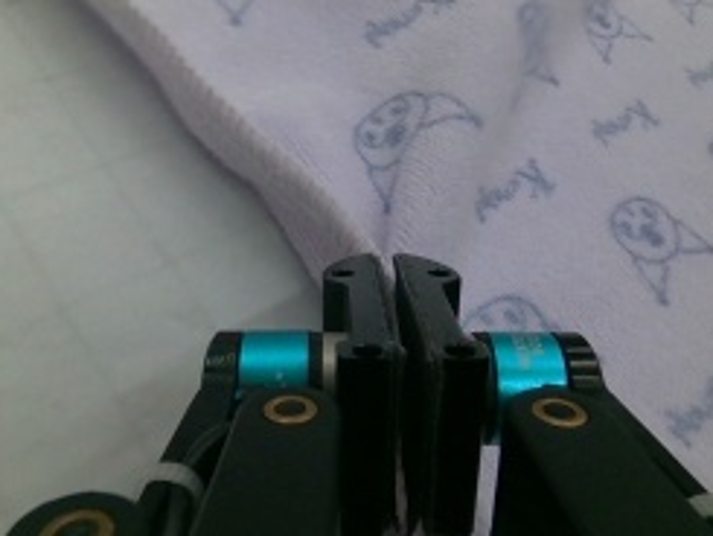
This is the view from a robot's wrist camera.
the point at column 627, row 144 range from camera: 18 centimetres
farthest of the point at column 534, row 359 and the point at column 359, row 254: The point at column 359, row 254
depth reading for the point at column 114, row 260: 11 centimetres
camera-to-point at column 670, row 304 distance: 15 centimetres
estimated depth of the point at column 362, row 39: 16 centimetres
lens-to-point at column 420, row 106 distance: 15 centimetres
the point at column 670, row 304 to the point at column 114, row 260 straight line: 12 centimetres
